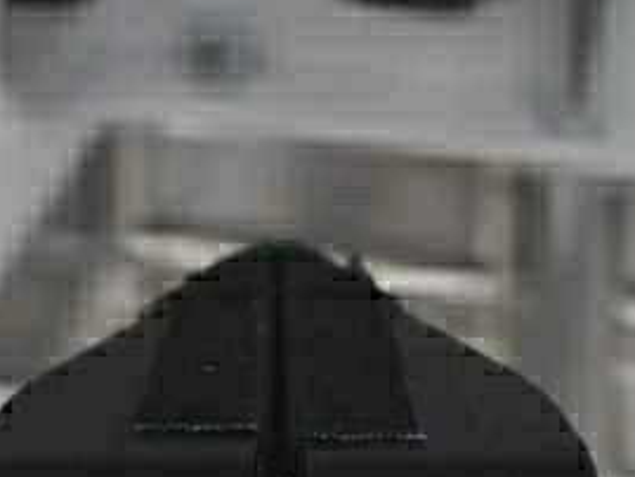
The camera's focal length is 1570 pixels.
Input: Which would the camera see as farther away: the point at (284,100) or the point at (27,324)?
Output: Farther: the point at (284,100)
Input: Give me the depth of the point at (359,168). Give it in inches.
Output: Somewhere near 46.0 in.
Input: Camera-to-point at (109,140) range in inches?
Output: Its depth is about 45.6 in.
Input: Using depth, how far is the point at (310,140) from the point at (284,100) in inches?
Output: It comes to 2.0 in.
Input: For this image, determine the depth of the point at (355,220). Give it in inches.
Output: 46.7 in or so.
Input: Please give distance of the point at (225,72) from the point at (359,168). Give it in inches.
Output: Estimated: 5.1 in.
